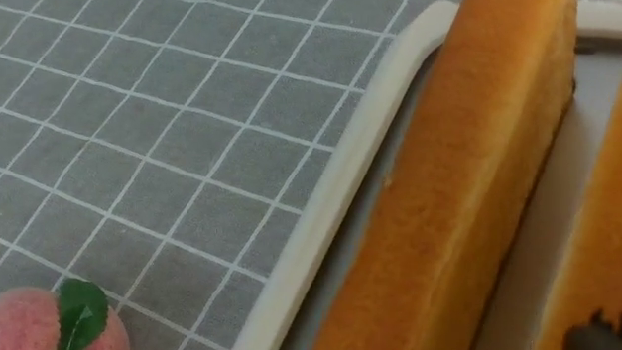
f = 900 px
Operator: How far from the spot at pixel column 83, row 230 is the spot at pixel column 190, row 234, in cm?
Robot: 7.3 centimetres
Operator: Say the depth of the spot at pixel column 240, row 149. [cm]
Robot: 50.1 centimetres
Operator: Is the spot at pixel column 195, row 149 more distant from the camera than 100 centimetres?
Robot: no
